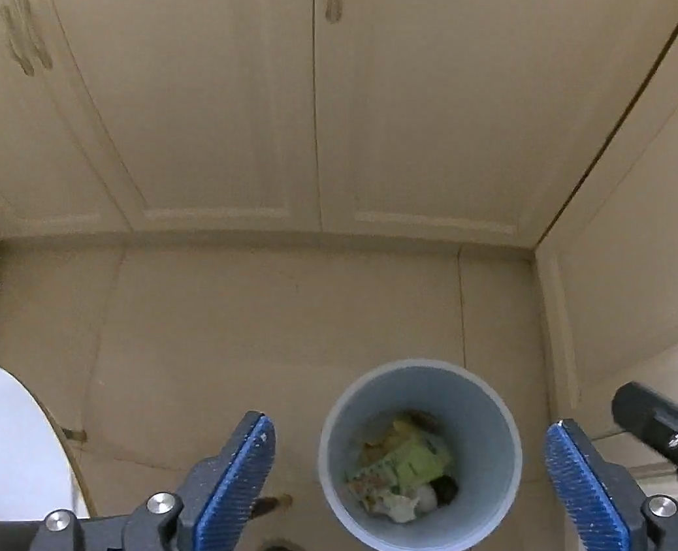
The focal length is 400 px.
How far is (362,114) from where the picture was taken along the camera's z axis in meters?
0.53

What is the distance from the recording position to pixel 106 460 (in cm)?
66.1

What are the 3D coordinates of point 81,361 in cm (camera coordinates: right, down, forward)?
(-54.7, 15.9, 75.9)

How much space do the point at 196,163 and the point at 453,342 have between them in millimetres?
548

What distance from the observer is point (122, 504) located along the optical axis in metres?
0.62

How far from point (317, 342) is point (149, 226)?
39.8 centimetres

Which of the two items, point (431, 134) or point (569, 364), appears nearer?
point (431, 134)

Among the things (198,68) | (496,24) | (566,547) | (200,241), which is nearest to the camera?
(496,24)

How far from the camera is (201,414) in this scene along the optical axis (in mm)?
704

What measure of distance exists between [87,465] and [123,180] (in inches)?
20.67

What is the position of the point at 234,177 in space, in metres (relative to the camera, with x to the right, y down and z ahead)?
(-0.171, -0.158, 0.660)

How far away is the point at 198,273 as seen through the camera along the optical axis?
853 mm

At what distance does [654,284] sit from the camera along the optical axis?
449 mm

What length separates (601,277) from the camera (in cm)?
58.5

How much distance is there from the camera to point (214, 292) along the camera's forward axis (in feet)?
2.71

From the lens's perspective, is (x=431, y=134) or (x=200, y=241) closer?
(x=431, y=134)

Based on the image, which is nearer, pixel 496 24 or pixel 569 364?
pixel 496 24

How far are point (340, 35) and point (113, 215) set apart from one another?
1.862 feet

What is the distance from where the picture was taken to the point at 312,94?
20.01 inches

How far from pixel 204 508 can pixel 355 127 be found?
54.6 centimetres

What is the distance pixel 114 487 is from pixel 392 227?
2.310ft

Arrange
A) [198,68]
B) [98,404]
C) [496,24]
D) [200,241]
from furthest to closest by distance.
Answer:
[200,241], [98,404], [198,68], [496,24]

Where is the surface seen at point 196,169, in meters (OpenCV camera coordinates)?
(-0.230, -0.171, 0.643)
